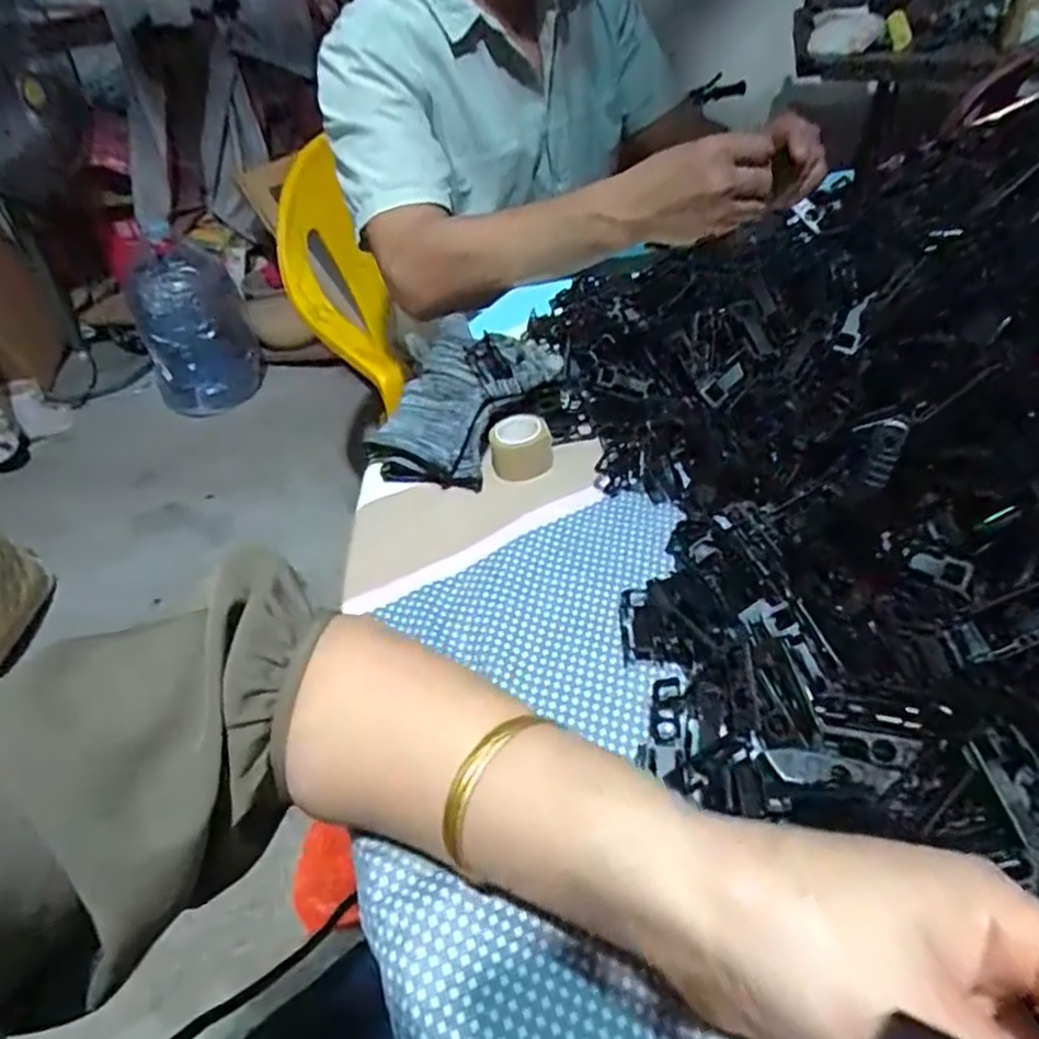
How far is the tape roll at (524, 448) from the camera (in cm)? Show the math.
Opposite edges: (521, 414), (521, 482)
True size ≈ 4.2 cm
Size in the image = 482 - 414 = 68 px
Focal length ≈ 720 px
Distance = focal length × true size / size in the image = 720 × 4.2 / 68 = 44.5 cm
